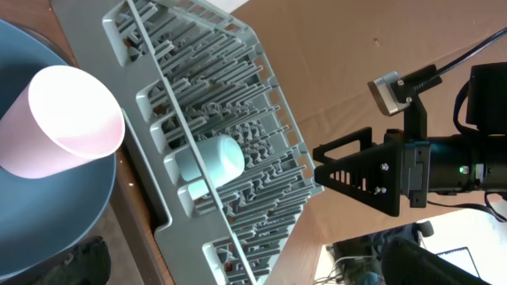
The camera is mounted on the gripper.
Tell me the distance from the viewpoint to the pinkish-white cup. Answer in millimetres. Answer in a sentence.

It's roughly 230mm from the lens.

Must the end effector translate rightward to align with the pinkish-white cup? Answer yes or no.

no

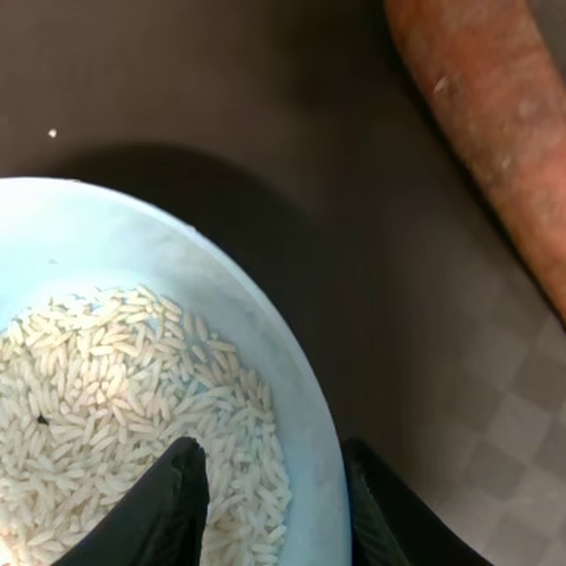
Tell me the distance from the viewpoint to the bowl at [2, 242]. Answer in millimetres. Answer in a sentence.

It's roughly 103mm from the lens.

Must the end effector translate rightward to align with the bowl? Answer yes or no.

no

